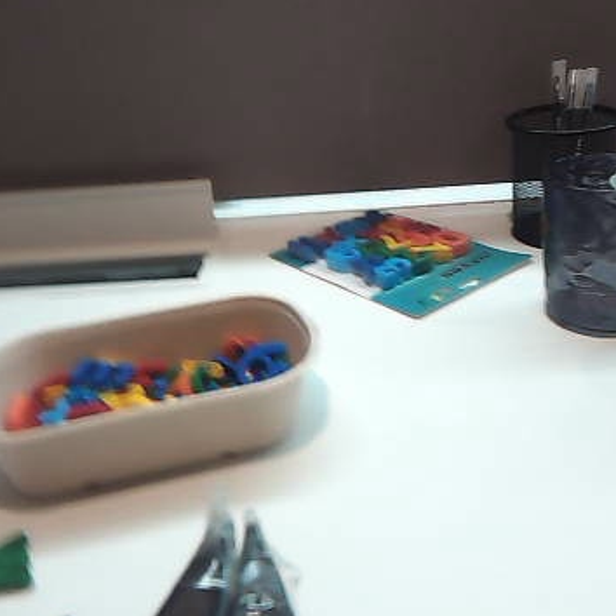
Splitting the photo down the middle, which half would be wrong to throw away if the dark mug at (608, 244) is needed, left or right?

right

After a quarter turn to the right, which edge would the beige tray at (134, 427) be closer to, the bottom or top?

top

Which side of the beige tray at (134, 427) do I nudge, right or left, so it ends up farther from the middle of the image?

right

